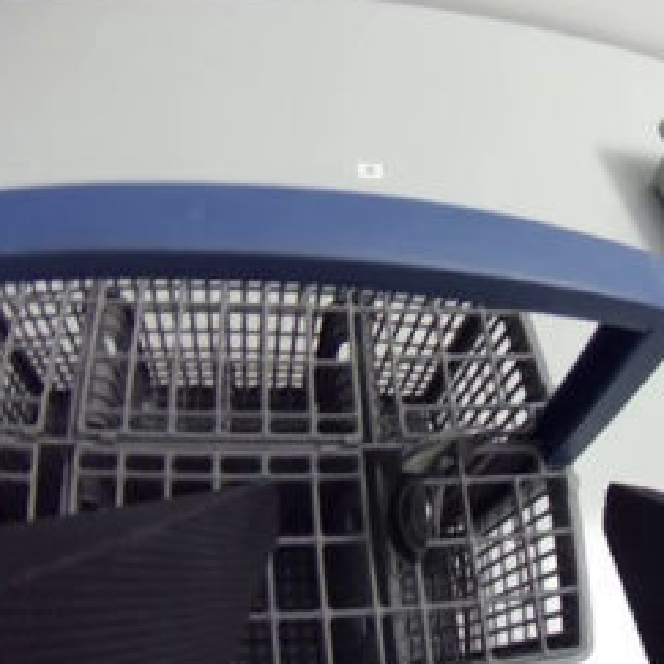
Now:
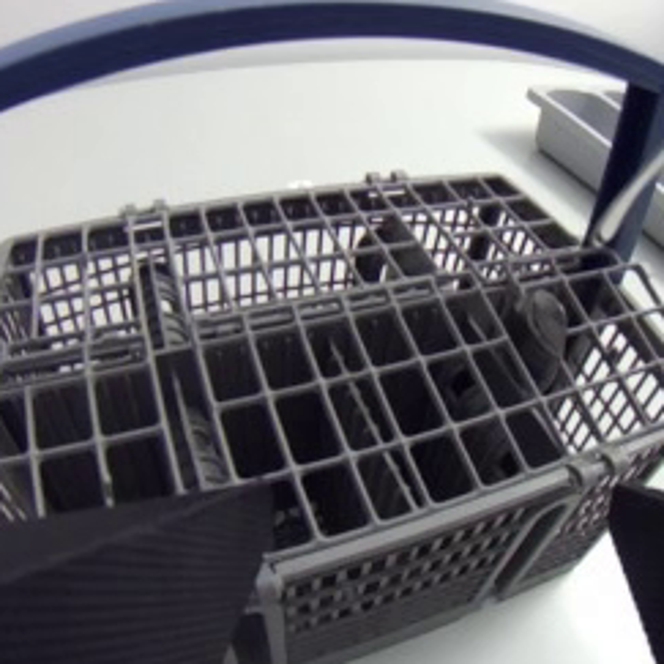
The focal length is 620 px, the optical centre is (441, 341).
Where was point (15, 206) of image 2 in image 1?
[79, 118]
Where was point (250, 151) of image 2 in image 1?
[336, 111]
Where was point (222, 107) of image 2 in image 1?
[330, 48]
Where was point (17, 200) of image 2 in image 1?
[84, 112]
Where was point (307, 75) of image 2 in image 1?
[438, 28]
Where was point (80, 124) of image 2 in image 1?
[179, 33]
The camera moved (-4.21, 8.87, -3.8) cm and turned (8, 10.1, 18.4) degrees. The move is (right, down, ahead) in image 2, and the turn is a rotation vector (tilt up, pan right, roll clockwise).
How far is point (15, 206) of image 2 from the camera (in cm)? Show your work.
Match in image 1: (79, 118)
Lens distortion: too large to triangulate
Depth ≈ 37.5 cm
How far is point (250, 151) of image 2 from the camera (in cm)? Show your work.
Match in image 1: (336, 111)
Lens distortion: too large to triangulate
Depth ≈ 48.0 cm
